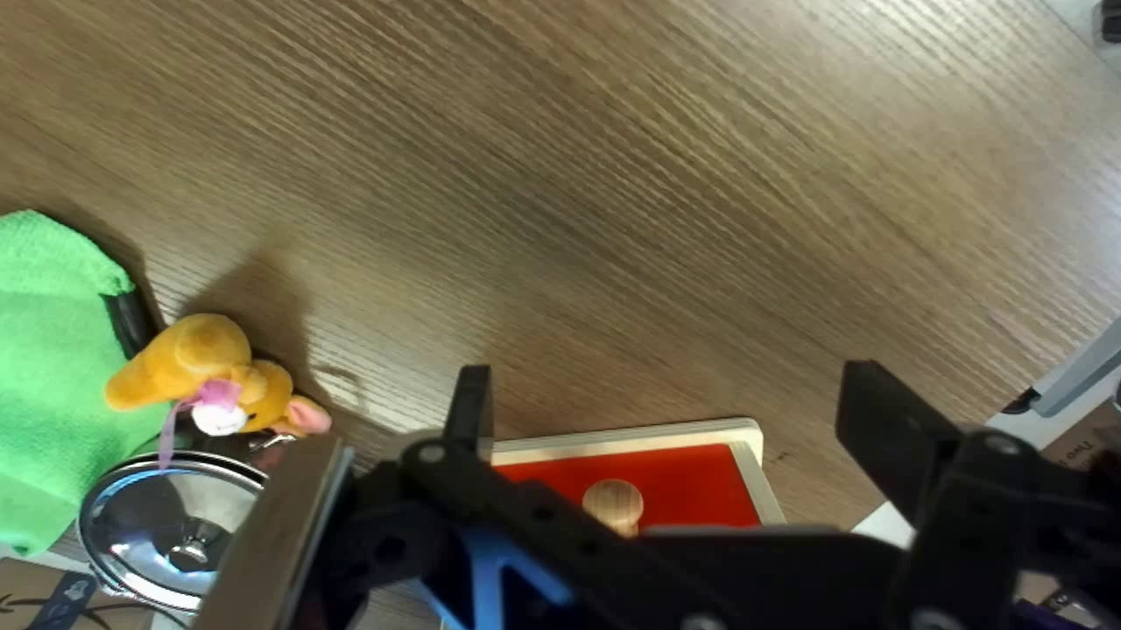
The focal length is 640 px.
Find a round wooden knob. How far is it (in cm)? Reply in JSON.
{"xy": [613, 497], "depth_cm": 24.9}
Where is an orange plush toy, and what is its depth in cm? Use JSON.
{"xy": [196, 368], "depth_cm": 23.9}
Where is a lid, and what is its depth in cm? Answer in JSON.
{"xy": [161, 519], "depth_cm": 28.1}
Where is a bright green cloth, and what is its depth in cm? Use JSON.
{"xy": [67, 436], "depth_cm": 27.8}
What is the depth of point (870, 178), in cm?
25.1
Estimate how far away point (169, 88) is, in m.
0.230
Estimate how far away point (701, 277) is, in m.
0.271
